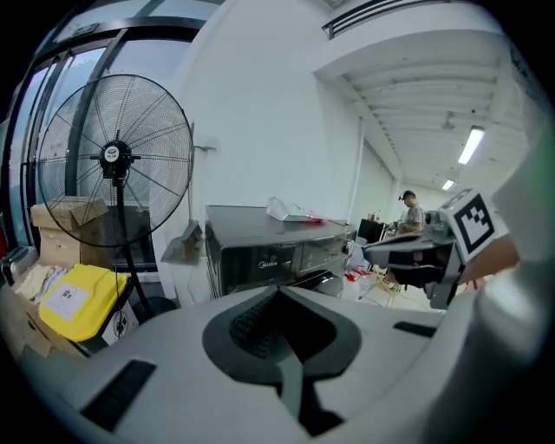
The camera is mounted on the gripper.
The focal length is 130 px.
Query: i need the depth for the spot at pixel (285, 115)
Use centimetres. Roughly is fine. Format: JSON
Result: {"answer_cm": 97}
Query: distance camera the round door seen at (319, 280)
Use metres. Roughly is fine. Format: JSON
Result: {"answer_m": 0.41}
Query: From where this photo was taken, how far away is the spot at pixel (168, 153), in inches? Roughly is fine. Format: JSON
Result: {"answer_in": 25}
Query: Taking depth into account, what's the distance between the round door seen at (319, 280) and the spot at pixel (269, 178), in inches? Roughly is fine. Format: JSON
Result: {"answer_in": 35}
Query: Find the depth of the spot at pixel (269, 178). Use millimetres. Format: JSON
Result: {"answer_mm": 1066}
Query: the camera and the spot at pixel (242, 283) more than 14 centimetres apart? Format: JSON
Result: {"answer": true}
